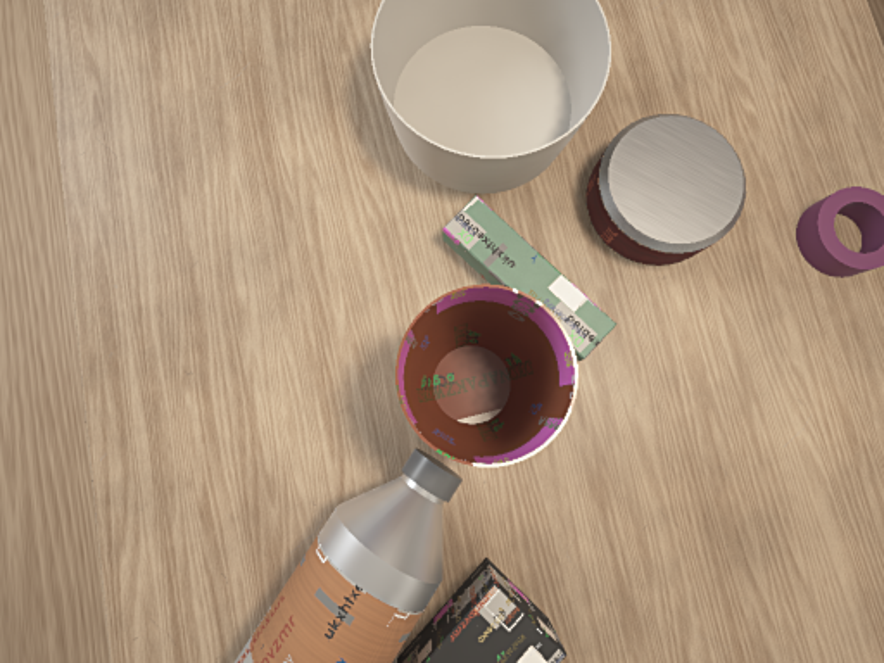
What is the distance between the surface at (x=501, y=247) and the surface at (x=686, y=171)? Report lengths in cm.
around 11.3 cm

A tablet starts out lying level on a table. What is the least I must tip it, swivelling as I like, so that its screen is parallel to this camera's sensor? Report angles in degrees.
around 8°

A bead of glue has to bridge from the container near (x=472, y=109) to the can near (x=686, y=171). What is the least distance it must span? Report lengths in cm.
around 2.0 cm

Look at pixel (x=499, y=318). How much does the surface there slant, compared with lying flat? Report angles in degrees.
around 84°

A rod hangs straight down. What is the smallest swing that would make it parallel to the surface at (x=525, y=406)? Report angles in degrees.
around 11°

